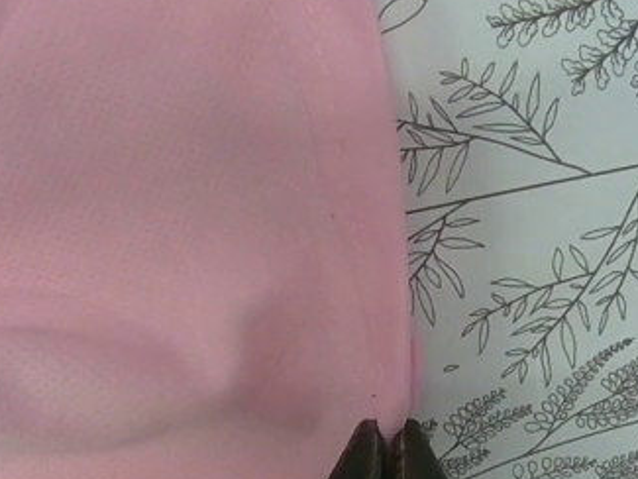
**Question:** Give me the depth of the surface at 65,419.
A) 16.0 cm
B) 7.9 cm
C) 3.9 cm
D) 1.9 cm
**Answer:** A

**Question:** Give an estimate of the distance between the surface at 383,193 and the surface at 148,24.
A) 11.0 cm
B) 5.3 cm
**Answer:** B

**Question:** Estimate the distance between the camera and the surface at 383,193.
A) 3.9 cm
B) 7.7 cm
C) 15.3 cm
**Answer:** C

